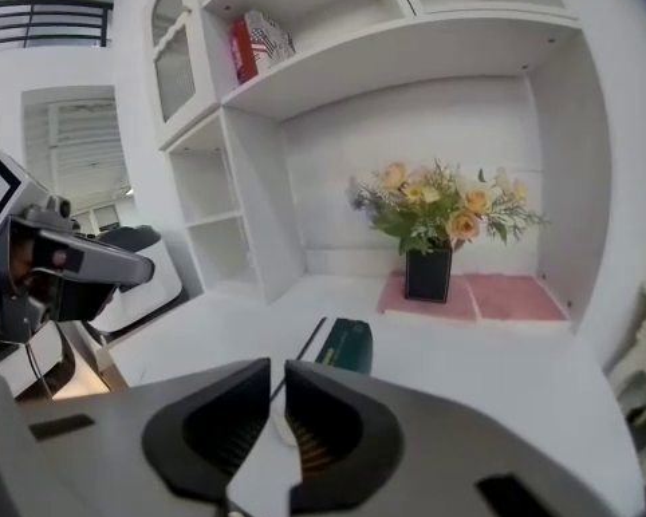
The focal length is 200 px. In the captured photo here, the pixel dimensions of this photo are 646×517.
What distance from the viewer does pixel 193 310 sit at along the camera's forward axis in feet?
1.707

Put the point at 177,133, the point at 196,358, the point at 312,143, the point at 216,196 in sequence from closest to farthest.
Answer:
the point at 196,358 < the point at 177,133 < the point at 312,143 < the point at 216,196

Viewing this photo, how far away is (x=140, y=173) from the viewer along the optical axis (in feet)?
3.122

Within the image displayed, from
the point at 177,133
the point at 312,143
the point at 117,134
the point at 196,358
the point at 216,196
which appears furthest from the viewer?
the point at 117,134

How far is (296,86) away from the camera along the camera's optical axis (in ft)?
1.195

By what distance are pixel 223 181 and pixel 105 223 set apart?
6144mm

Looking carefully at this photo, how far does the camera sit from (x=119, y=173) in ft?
9.024

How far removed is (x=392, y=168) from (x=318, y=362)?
29.2 cm

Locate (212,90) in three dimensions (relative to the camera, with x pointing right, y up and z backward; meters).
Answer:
(-0.224, 0.377, -0.328)

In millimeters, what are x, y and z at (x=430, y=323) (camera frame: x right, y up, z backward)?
(213, -123, -374)

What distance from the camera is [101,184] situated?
2.678 m

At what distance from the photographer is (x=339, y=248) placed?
0.650m

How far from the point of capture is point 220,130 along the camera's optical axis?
458 mm

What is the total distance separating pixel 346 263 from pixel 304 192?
0.855 ft

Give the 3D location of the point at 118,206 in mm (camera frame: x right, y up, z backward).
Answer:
(-5610, 1543, -3835)

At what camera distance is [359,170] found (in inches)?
21.41

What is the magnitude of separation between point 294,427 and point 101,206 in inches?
264.05

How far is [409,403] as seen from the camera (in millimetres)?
65

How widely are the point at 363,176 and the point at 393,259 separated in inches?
9.71

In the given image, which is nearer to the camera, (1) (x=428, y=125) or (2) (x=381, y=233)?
(1) (x=428, y=125)

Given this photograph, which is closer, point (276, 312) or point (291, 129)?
point (276, 312)

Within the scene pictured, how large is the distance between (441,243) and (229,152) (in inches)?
18.82

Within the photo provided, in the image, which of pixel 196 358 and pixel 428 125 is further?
pixel 428 125
